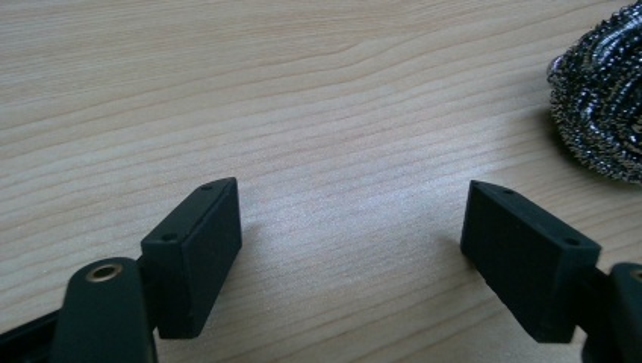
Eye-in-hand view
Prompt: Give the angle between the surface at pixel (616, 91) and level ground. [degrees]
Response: 61°

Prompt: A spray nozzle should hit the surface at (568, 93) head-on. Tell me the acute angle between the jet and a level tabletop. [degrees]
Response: 1°

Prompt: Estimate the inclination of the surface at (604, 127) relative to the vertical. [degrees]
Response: 14°

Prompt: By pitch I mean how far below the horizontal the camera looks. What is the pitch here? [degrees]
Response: 62°

